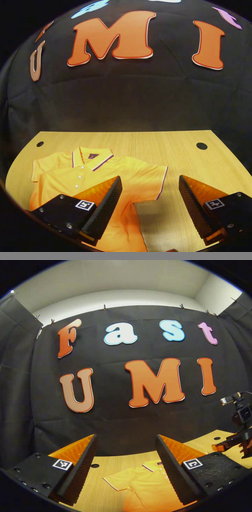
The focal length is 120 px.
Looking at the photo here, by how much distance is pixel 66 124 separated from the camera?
0.593m

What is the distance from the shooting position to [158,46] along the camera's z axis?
30.5 cm

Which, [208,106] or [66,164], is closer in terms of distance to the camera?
[66,164]

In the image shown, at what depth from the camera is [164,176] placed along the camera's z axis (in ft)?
0.965

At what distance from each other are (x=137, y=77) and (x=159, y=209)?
492 mm

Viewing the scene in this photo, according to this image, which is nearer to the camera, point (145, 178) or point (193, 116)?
point (145, 178)

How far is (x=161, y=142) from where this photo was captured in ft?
1.522

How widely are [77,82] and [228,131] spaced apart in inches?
35.24

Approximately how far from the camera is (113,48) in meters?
0.332

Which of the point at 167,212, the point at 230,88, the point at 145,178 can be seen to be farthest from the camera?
the point at 230,88

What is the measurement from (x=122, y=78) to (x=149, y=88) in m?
0.120

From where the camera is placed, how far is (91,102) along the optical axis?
0.494 meters

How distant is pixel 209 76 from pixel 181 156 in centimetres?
40.4

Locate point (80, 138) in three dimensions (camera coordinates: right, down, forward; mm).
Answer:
(-240, 70, 552)

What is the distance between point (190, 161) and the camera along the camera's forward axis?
1.084 ft

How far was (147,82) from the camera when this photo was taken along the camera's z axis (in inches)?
16.09

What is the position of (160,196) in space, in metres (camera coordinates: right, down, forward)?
(0.079, 0.212, 0.229)

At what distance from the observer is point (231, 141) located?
497mm

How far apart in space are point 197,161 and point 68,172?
1.513 feet

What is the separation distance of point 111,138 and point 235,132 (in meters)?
0.782

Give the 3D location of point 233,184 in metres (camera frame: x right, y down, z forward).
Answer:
(0.323, 0.213, 0.178)

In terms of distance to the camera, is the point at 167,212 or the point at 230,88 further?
the point at 230,88

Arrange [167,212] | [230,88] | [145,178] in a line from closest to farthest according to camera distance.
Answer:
[167,212] < [145,178] < [230,88]
